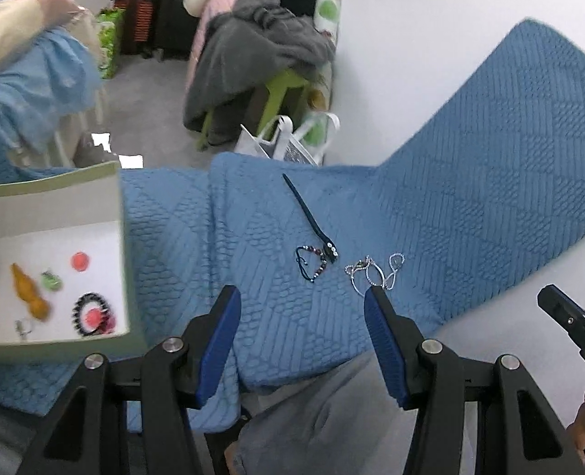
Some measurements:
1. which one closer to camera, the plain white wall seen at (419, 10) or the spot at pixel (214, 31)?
the plain white wall seen at (419, 10)
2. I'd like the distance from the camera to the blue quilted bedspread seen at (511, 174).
33.4 cm
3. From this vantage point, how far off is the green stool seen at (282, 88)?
70.6 cm
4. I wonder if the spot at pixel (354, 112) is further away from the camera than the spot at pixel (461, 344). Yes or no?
yes
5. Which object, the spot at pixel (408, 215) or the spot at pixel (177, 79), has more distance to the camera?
the spot at pixel (177, 79)
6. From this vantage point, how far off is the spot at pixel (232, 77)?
67.4 cm
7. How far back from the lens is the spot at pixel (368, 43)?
69.6 cm
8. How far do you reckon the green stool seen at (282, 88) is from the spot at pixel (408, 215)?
49.4 cm
